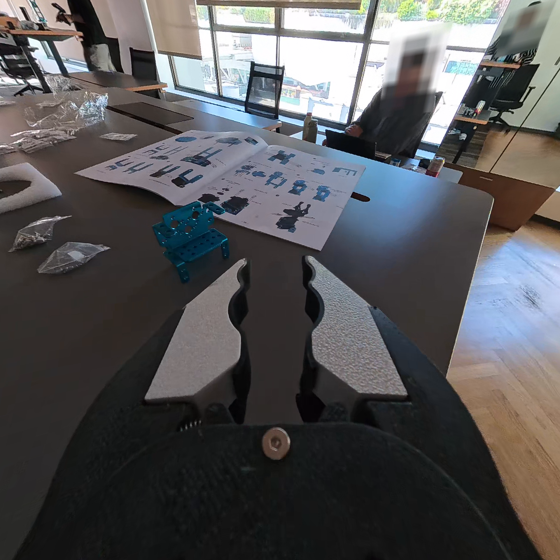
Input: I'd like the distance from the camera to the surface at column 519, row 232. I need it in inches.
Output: The camera is 87.7 inches from the surface at column 519, row 232.
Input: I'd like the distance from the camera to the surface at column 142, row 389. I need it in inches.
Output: The camera is 2.6 inches from the surface at column 142, row 389.
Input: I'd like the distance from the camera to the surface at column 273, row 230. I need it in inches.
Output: The camera is 11.5 inches from the surface at column 273, row 230.
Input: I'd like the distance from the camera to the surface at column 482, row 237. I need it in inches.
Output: The camera is 12.0 inches from the surface at column 482, row 237.
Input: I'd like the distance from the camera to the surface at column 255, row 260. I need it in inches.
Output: The camera is 10.0 inches from the surface at column 255, row 260.
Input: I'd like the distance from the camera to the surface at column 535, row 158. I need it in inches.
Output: The camera is 74.5 inches from the surface at column 535, row 158.
